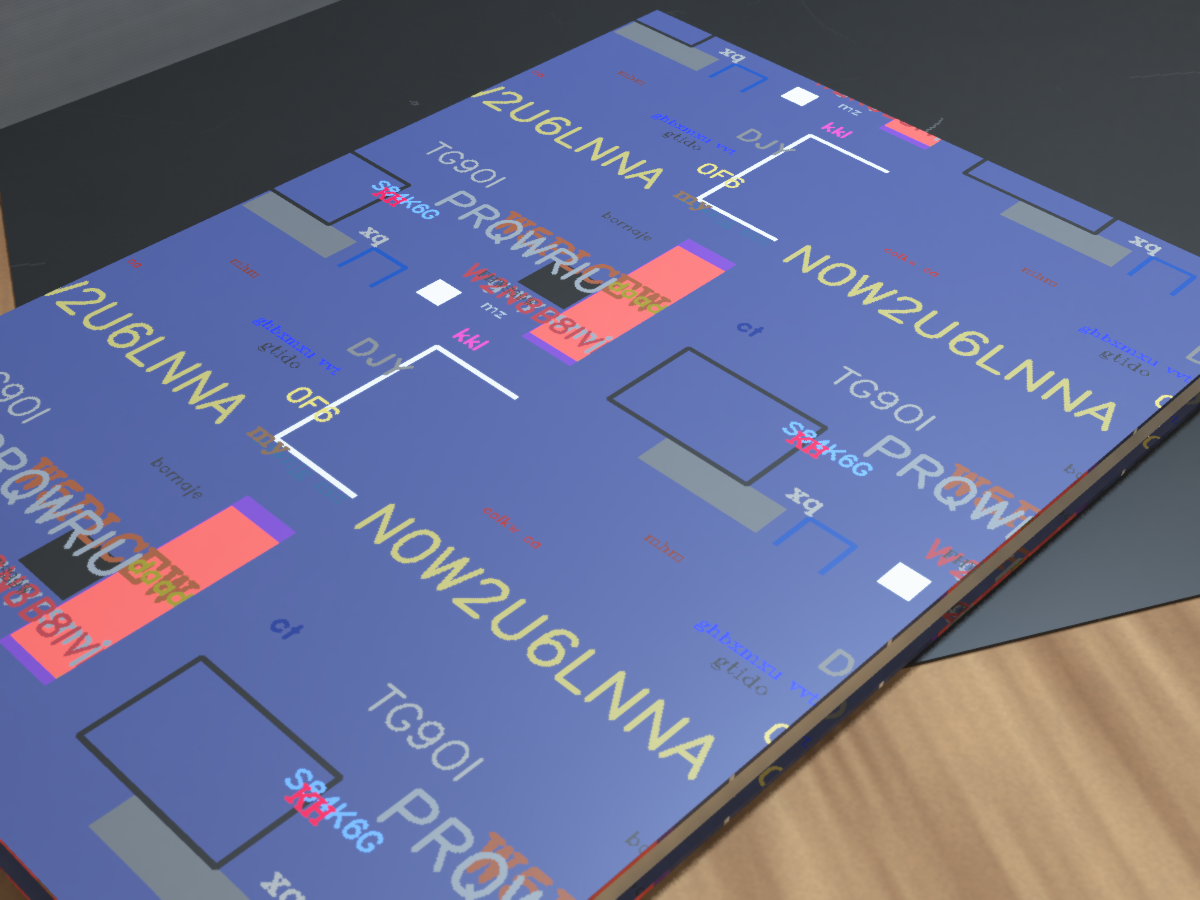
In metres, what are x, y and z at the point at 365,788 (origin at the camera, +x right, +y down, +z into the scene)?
(-0.027, 0.039, 0.203)

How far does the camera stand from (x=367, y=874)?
194 mm

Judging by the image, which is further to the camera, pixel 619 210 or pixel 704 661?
pixel 619 210

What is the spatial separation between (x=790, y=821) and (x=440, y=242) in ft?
0.394

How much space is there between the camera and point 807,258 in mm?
288

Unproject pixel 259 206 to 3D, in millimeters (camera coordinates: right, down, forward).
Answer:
(-57, -41, 295)

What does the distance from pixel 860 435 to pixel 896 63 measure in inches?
5.20

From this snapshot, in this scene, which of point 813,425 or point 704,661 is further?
point 813,425

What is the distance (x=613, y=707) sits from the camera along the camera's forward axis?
0.700 feet

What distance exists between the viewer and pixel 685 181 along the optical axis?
0.305 m

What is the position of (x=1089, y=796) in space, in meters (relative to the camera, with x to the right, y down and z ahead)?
(0.061, 0.043, 0.217)

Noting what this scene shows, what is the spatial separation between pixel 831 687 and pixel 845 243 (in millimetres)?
99

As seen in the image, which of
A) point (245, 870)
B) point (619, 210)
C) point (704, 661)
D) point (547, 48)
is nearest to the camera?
point (245, 870)

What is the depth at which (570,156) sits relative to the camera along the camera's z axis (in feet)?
1.018

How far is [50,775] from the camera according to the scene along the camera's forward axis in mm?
203

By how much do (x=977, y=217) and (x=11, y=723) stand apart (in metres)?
0.177

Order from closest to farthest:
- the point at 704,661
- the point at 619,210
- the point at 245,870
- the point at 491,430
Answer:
the point at 245,870
the point at 704,661
the point at 491,430
the point at 619,210

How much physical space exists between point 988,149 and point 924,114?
0.016 meters

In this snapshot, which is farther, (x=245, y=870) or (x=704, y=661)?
(x=704, y=661)

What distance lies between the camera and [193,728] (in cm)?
20.9

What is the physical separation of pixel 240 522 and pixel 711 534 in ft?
0.208

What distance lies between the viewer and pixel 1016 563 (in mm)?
246

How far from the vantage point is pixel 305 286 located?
278 millimetres
